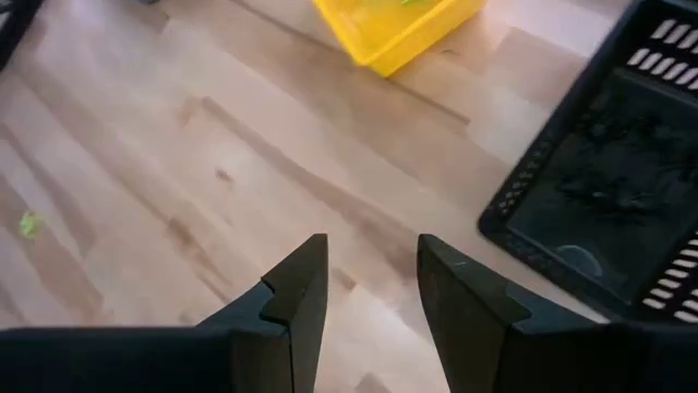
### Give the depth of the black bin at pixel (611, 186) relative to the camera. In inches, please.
8.7 in

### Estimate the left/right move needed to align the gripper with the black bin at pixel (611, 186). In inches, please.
right 6.1 in

